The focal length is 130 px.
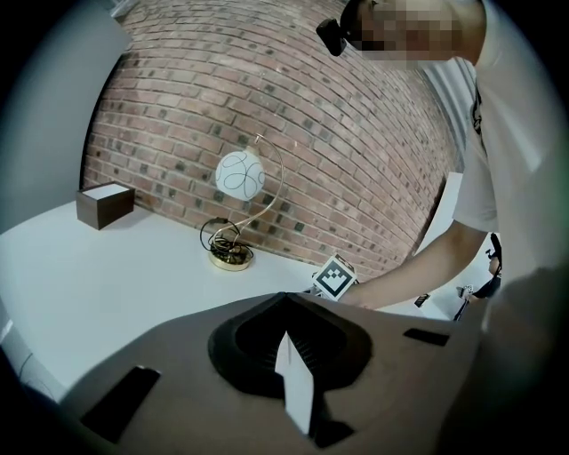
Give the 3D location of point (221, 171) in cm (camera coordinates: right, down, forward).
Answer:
(-15.2, -13.6, 28.9)

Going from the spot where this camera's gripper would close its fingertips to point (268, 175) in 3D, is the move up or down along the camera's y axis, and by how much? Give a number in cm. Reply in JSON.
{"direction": "up", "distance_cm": 25.8}

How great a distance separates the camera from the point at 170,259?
11.99 inches

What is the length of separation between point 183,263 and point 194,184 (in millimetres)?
302

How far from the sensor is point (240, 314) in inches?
2.73

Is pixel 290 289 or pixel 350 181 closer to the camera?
pixel 290 289

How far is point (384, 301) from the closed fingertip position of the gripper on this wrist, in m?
0.26

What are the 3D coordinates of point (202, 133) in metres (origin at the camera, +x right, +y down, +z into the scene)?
(-0.304, -0.346, 0.385)

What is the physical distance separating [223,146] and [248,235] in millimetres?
371

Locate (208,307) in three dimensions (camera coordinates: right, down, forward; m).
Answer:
(-0.176, 0.182, 0.257)

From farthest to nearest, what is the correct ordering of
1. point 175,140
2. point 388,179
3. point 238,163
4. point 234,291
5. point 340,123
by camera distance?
1. point 388,179
2. point 340,123
3. point 175,140
4. point 234,291
5. point 238,163

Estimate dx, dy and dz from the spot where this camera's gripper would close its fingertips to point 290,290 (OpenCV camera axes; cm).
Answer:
(0.9, 17.1, 34.4)

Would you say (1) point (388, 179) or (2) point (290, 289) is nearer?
(2) point (290, 289)

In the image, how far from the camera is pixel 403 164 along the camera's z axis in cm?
61.0

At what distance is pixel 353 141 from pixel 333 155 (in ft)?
0.42

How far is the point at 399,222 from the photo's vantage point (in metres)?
0.77

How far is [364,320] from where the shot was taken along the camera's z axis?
0.06 metres

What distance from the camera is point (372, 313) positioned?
67 millimetres

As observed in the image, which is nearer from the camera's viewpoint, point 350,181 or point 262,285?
point 262,285

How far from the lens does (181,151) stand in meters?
0.39

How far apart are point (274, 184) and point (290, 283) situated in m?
0.39

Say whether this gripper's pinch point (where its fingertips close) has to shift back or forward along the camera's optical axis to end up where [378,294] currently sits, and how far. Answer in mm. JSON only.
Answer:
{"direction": "forward", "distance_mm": 122}

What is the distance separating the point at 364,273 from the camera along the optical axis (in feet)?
2.84

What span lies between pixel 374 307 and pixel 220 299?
0.36m

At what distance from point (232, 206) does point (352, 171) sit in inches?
22.02

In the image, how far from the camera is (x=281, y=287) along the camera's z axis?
44.5 centimetres

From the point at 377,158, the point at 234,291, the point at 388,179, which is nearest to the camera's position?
the point at 234,291
